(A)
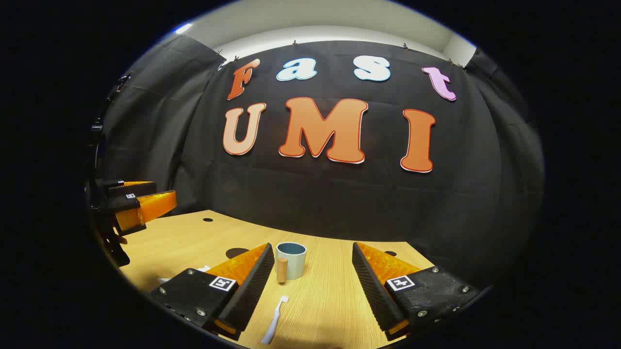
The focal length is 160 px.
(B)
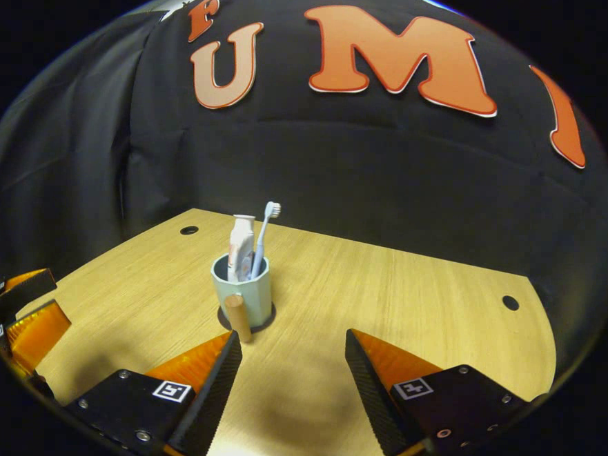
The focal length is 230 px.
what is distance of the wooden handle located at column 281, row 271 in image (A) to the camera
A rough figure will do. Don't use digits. Eleven inches
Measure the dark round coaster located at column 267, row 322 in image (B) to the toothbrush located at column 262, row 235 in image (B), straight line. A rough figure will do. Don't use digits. Six inches
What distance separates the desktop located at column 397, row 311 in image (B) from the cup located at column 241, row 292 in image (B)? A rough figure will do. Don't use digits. Ten inches
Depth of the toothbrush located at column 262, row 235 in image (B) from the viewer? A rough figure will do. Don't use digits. Twelve inches
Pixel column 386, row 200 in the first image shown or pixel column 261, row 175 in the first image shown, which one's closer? Pixel column 386, row 200 in the first image shown
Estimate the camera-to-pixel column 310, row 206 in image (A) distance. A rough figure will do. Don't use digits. Twenty-six inches
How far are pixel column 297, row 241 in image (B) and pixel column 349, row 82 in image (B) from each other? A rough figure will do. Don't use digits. Sixteen inches
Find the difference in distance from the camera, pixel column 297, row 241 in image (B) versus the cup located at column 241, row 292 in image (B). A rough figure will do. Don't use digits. Eleven inches
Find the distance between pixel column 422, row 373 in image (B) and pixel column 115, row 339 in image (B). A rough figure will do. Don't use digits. Fifteen inches
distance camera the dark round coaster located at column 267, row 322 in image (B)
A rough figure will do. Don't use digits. Eleven inches
